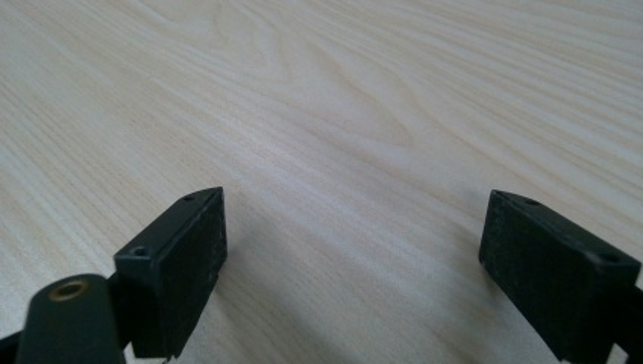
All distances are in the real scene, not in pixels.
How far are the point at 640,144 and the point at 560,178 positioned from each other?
38 mm

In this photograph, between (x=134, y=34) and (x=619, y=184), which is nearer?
(x=619, y=184)

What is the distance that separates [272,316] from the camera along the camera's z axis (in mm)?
93

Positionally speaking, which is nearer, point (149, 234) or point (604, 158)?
point (149, 234)

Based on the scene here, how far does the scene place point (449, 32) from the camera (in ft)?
0.51

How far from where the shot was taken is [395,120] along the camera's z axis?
0.420ft

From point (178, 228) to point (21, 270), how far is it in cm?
7.4

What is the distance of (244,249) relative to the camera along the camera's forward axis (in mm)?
103

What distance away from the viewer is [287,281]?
0.10 m

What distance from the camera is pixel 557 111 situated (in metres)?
0.13

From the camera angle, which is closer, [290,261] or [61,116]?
[290,261]

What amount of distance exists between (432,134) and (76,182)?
0.13m

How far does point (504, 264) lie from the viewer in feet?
0.26

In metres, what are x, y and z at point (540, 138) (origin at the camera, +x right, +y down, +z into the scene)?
(0.084, -0.016, 0.125)

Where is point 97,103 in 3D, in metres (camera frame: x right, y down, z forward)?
(-0.090, -0.031, 0.132)

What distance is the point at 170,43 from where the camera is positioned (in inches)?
5.90

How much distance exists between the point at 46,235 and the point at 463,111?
154 mm
